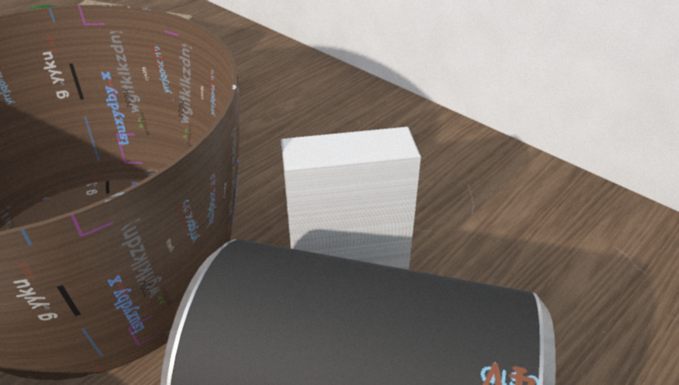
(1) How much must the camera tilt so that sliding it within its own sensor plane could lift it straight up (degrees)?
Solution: Approx. 41°.
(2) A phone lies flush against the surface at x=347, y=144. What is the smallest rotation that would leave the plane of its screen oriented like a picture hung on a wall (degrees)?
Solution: Approx. 90°.
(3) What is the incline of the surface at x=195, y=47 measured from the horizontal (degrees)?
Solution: Approx. 86°.
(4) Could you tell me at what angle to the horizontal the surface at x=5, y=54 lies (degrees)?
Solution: Approx. 84°.
